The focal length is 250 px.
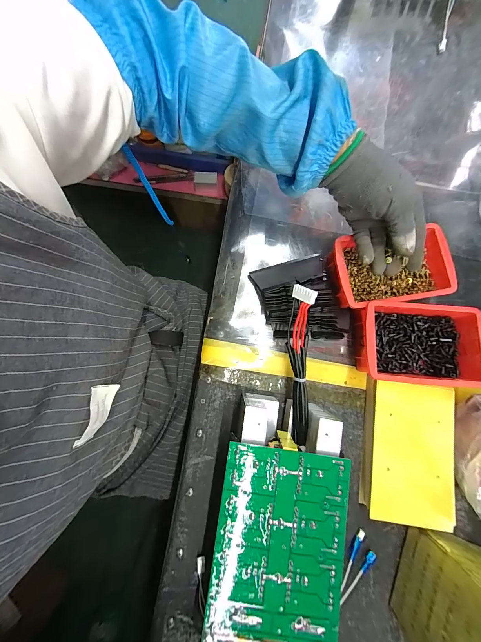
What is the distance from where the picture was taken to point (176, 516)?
0.342 meters

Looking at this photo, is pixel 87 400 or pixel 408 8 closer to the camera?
pixel 87 400

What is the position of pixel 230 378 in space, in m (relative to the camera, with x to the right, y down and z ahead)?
(-0.013, 0.075, 0.357)

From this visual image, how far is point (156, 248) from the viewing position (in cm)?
114.4

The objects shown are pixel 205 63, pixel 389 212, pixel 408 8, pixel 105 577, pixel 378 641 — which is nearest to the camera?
pixel 205 63

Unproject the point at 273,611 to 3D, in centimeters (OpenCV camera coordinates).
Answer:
(3.1, 26.4, 25.7)

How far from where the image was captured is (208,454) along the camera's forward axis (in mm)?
348

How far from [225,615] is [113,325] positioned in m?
0.289

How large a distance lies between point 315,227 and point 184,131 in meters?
0.225

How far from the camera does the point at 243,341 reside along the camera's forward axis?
14.14 inches

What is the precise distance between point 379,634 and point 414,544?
114 mm

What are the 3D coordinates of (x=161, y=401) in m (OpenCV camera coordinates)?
(-0.123, 0.122, 0.410)

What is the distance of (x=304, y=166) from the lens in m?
0.243

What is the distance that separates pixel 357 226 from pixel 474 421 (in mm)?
280

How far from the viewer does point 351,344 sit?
36.5 centimetres

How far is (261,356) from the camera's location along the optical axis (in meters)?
0.358

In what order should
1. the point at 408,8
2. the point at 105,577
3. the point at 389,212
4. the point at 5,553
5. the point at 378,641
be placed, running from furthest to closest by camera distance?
the point at 105,577, the point at 408,8, the point at 378,641, the point at 389,212, the point at 5,553

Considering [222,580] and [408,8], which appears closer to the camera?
[222,580]

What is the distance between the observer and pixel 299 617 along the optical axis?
0.848 ft

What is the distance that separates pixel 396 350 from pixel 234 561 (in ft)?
0.985

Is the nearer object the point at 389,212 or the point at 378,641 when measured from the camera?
the point at 389,212

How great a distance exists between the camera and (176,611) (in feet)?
1.079

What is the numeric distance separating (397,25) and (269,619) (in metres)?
0.962
